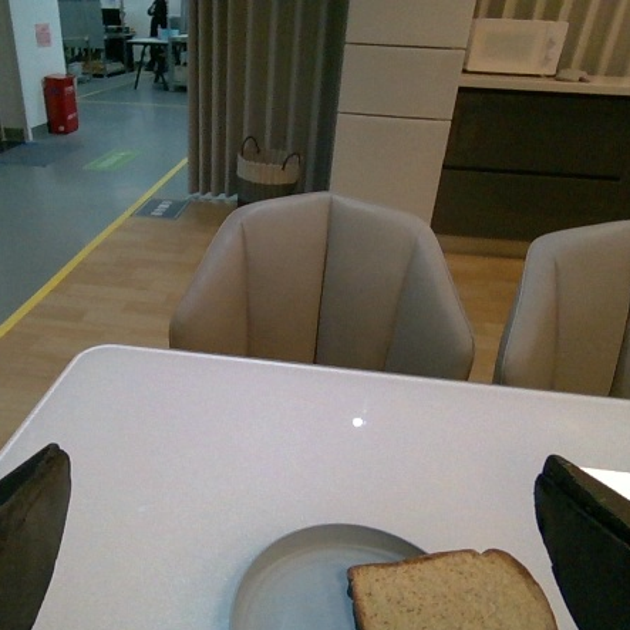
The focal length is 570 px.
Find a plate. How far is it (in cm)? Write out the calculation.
Location: (292, 617)
Edges: (245, 576), (355, 626)
Apparent size = √((355 − 245)² + (626 − 576)²) = 121 px
Real size ≈ 9.6 cm
Distance from the camera = focal length × real size / apparent size = 570 × 9.6 / 121 = 45.2 cm
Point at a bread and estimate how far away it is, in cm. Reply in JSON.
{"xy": [462, 615], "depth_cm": 43.8}
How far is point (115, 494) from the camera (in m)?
0.583
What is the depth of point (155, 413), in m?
0.710
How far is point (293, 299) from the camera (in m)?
0.929
